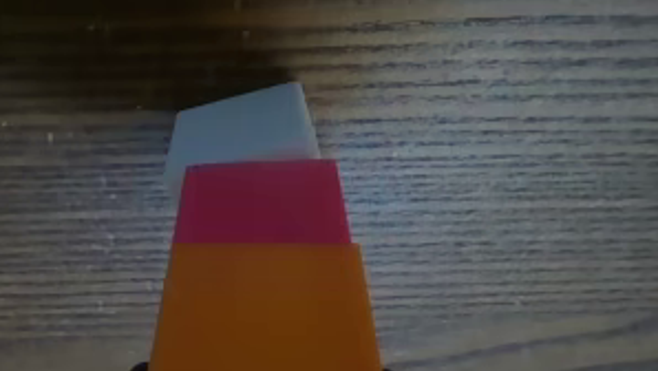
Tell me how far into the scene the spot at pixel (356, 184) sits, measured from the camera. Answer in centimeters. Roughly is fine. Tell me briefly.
Relative to the camera, the spot at pixel (356, 184) sits at a depth of 15 centimeters.
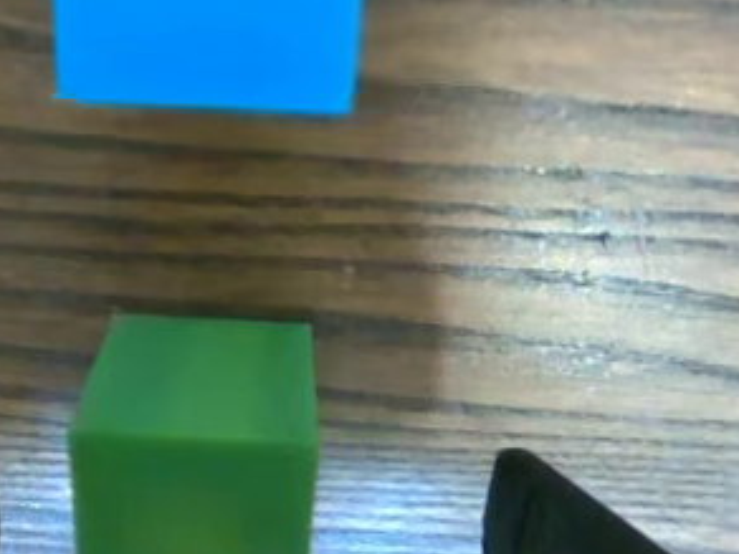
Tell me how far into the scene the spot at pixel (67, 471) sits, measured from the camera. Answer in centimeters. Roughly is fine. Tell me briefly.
Relative to the camera, the spot at pixel (67, 471) sits at a depth of 11 centimeters.
